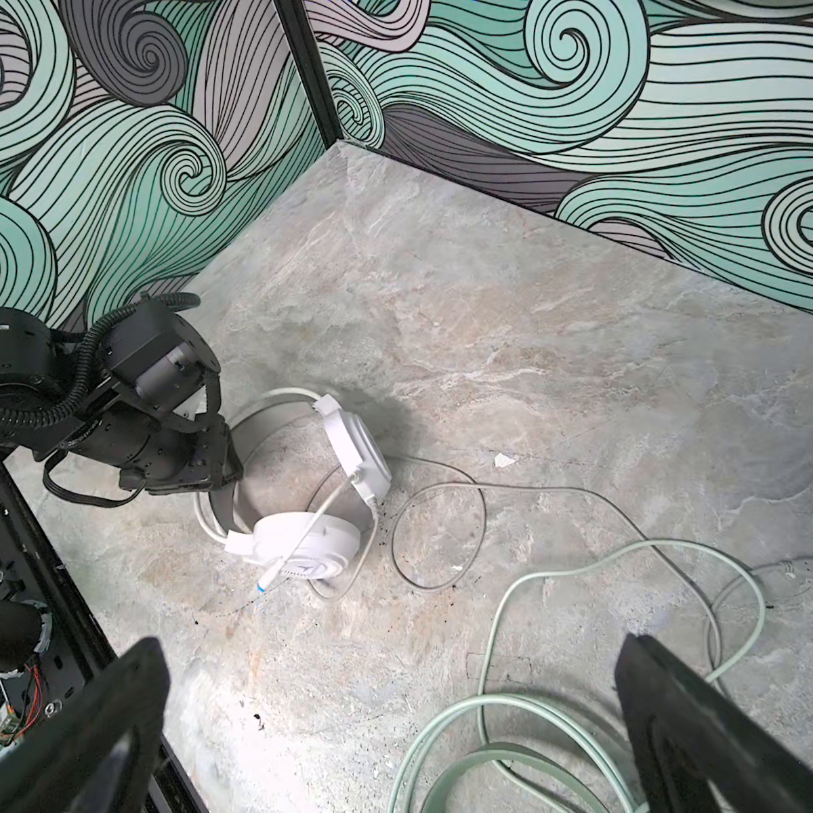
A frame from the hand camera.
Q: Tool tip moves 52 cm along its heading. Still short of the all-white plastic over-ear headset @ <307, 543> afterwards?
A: nope
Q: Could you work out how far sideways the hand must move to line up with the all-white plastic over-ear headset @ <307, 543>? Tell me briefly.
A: For the all-white plastic over-ear headset @ <307, 543>: 6.7 cm left.
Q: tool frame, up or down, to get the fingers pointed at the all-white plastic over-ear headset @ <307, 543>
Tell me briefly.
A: Move down.
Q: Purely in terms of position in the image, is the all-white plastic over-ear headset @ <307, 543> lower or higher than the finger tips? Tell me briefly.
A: In the image, the all-white plastic over-ear headset @ <307, 543> appears higher than the finger tips.
